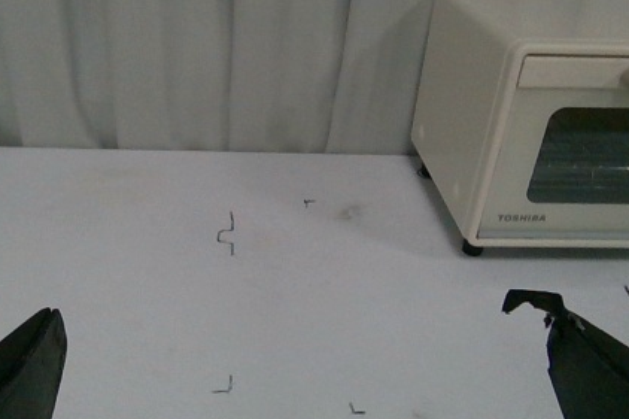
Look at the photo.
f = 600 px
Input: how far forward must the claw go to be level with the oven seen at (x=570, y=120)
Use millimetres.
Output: 339 millimetres.
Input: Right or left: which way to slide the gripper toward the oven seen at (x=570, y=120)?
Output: My answer: right.
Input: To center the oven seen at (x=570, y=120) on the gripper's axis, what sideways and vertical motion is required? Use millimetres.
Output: Move the gripper 243 millimetres right and 112 millimetres down.
